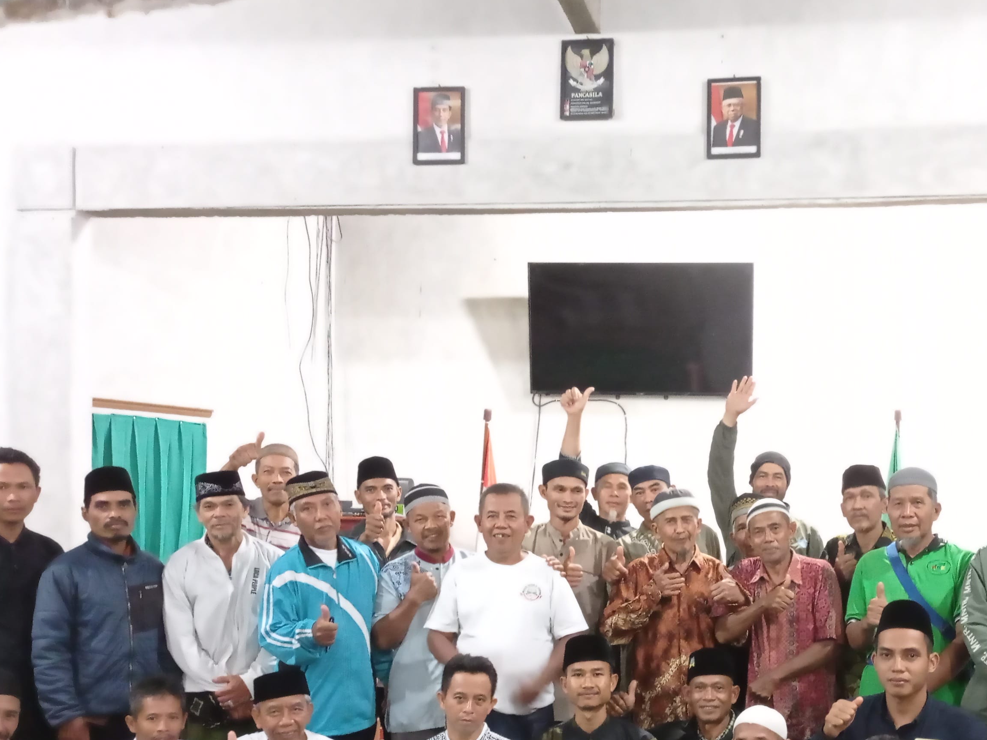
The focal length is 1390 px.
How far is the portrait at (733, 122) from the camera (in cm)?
615.0
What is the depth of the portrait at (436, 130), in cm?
628.0
